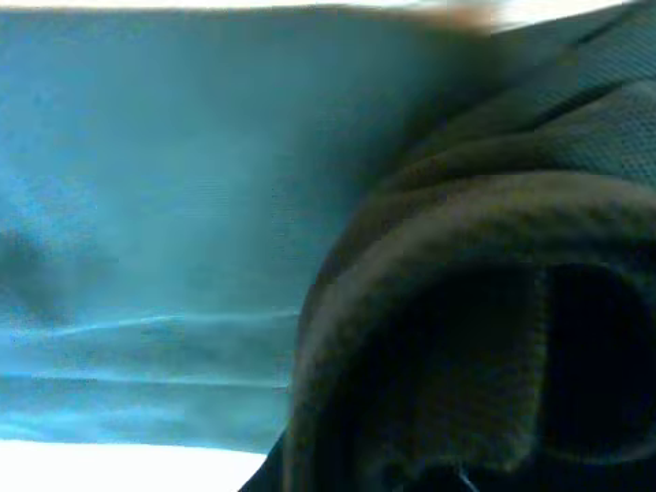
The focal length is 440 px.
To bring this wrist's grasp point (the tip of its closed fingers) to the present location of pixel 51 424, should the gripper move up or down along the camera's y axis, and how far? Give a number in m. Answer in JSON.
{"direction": "down", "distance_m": 0.043}

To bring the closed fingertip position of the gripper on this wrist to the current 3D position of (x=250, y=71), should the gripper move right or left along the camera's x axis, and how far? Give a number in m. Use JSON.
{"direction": "left", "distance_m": 0.025}

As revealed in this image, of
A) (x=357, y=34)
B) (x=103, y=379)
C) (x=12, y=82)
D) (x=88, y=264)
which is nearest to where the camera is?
(x=357, y=34)

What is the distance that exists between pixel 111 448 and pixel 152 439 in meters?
0.03

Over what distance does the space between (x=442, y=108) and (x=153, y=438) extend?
0.598 ft

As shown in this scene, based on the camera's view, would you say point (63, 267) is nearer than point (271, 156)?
No

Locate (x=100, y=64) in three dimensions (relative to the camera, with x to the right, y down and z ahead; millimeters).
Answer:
(-58, -47, 117)

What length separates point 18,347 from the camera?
0.17m

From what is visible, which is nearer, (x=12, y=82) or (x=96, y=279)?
(x=12, y=82)

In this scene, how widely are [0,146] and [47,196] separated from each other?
1.8 centimetres

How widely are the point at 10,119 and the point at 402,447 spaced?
135 millimetres

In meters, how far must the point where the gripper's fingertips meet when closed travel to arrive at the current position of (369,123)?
0.07

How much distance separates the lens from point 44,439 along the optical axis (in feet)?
0.69

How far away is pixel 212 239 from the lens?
0.457 feet

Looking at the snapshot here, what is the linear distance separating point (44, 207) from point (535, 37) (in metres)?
0.15

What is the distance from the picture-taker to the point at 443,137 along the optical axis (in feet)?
0.35

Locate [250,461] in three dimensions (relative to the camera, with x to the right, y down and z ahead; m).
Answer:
(-0.033, 0.095, 0.197)

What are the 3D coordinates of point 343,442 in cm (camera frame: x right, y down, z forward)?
(0.3, 3.3, 7.5)

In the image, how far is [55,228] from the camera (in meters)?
0.15

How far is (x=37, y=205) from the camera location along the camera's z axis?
0.471ft

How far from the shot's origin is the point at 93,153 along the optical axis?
0.430ft

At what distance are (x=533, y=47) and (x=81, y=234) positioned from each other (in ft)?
0.47

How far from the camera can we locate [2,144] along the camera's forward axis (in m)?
0.13

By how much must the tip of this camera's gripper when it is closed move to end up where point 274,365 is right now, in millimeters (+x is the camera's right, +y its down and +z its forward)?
(-25, 9, 66)

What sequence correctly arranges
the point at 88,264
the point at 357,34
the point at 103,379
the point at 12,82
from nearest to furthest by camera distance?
the point at 357,34, the point at 12,82, the point at 88,264, the point at 103,379

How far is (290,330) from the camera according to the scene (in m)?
0.15

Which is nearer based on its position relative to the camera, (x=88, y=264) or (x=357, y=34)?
(x=357, y=34)
